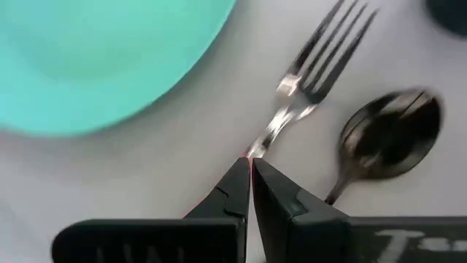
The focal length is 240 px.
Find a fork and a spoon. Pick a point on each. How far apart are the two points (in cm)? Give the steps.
Fork: at (298, 104), depth ~ 13.0 cm
Spoon: at (386, 137), depth ~ 11.2 cm
Offset across the image ~ 4.1 cm
Depth offset = 13.0 - 11.2 = 1.8 cm
Straight-line distance = sqrt(offset across the image**2 + depth offset**2) = sqrt(4.1**2 + 1.8**2) = 4.5 cm
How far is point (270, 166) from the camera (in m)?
0.094
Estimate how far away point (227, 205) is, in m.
0.064
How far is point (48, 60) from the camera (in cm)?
17.7
